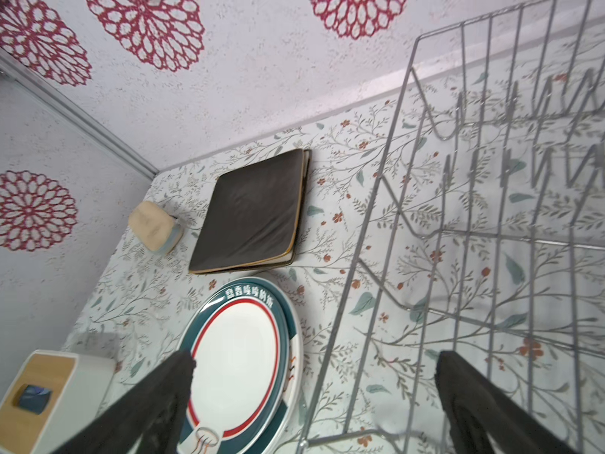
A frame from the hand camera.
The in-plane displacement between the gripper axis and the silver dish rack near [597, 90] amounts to thirty-three centimetres right and eight centimetres up.
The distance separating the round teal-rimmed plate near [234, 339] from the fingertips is twenty-nine centimetres.
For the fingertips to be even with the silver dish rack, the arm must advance twenty-six centimetres.
